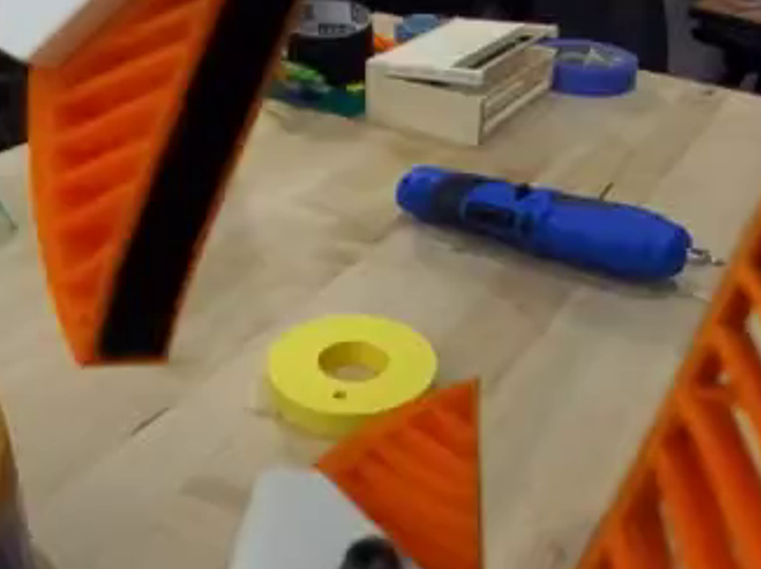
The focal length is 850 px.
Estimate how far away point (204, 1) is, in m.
0.161
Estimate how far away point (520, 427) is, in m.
0.438
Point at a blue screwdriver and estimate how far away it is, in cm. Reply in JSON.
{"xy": [614, 240], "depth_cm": 54.8}
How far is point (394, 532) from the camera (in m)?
0.148
